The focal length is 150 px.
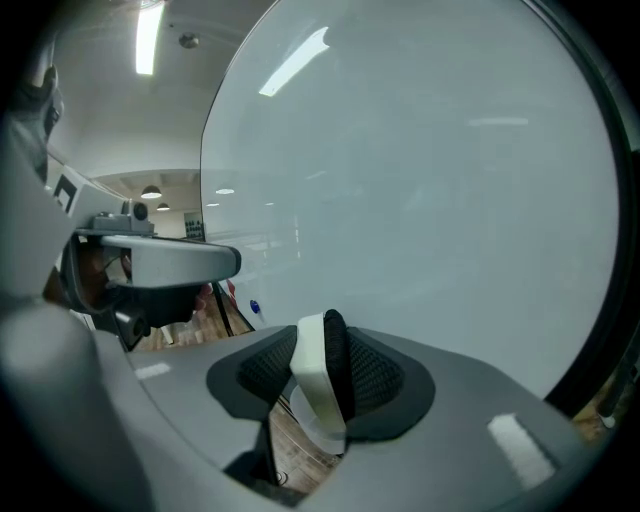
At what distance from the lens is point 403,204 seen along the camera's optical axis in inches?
3.21

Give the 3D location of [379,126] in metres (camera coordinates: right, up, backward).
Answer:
(0.038, 0.084, -0.078)

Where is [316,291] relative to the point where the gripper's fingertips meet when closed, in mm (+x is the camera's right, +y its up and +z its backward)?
(2, 16, -45)

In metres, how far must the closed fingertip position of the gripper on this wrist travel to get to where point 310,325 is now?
0.003

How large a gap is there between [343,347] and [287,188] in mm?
157

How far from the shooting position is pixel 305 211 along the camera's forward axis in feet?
0.459

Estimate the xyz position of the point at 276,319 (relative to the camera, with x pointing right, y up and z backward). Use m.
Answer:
(-0.076, -0.108, -0.237)

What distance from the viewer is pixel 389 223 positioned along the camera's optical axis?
9.0 centimetres

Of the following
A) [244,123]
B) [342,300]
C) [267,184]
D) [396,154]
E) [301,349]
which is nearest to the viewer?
[396,154]

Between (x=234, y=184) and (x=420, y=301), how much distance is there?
0.352 m

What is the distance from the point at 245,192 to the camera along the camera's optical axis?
23.3 cm

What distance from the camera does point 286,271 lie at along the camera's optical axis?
183 mm

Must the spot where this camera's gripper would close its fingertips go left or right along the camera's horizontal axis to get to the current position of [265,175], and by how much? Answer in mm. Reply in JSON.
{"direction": "left", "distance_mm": 67}

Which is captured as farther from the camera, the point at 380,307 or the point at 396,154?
the point at 380,307

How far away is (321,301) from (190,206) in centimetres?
480.2

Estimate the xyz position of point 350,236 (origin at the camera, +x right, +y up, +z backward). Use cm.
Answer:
(2.2, 1.4, -11.2)

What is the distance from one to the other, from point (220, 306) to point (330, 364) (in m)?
1.166

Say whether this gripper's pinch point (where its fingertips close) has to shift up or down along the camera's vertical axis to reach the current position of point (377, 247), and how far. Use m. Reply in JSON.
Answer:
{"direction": "up", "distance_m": 0.058}

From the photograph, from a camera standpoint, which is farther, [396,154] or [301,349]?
[301,349]

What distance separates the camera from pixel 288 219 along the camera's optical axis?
161 millimetres

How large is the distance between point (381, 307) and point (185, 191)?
4.879 m

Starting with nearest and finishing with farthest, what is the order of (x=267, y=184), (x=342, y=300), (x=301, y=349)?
(x=301, y=349) < (x=342, y=300) < (x=267, y=184)

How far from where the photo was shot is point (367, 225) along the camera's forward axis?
101 mm

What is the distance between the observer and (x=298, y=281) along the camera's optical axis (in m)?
0.170

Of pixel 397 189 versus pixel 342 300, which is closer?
pixel 397 189

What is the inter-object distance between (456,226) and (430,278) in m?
0.033

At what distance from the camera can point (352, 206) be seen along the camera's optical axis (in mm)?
106
